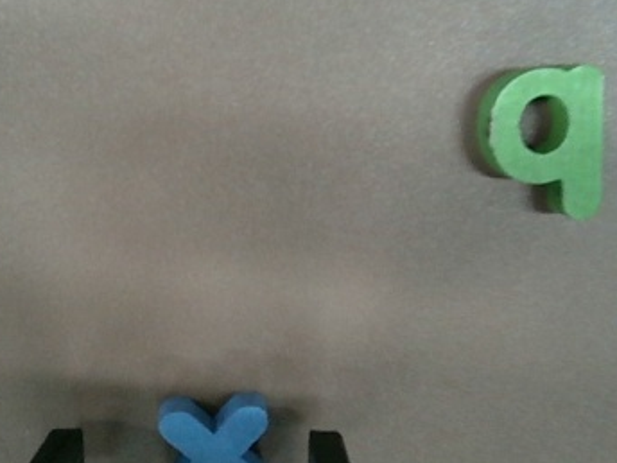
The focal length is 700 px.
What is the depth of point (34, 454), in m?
0.159
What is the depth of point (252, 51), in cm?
14.2
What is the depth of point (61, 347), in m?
0.154
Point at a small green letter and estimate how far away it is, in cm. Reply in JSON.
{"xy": [564, 162], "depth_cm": 14.4}
